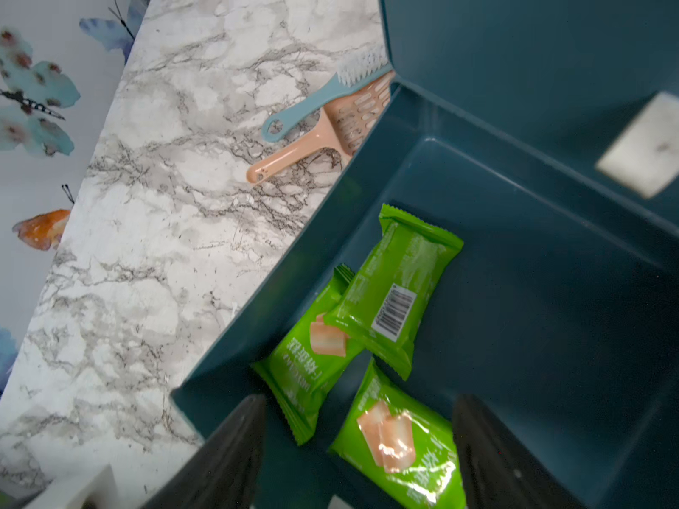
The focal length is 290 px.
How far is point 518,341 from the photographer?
0.152m

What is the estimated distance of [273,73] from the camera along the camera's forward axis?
0.358m

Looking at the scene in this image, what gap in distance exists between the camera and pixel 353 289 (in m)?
0.159

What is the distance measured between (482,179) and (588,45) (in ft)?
0.372

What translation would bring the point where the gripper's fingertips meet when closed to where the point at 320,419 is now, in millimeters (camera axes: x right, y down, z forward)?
(-16, 40, 74)

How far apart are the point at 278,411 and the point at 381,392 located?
6.2 cm

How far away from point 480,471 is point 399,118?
5.85 inches

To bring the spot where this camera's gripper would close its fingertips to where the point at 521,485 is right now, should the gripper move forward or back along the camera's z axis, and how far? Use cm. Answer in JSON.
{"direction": "back", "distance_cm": 3.8}

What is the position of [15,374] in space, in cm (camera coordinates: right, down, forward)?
(-38.2, 13.3, 35.6)

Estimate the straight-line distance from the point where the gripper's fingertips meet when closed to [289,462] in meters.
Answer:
0.073

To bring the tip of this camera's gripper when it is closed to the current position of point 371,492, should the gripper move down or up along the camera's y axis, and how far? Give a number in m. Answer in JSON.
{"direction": "down", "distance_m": 0.066}

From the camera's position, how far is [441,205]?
17.9cm

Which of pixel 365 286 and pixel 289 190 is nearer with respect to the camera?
pixel 365 286

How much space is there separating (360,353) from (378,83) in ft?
0.890

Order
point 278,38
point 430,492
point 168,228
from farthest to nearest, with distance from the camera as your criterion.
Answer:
1. point 278,38
2. point 168,228
3. point 430,492

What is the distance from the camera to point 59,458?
31.4 centimetres

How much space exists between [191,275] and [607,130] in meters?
0.346

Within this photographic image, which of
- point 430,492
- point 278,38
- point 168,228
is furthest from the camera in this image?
point 278,38

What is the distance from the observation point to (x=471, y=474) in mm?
82

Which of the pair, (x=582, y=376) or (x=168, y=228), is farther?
(x=168, y=228)

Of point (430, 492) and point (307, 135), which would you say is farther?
point (307, 135)

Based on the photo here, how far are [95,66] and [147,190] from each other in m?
0.283

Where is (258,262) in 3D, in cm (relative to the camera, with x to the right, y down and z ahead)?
(-8.4, 0.8, 30.2)

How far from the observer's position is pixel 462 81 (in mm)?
101

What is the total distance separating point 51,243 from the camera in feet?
1.478

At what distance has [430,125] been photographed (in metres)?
0.181

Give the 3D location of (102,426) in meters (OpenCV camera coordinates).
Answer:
(-0.246, 0.166, 0.309)
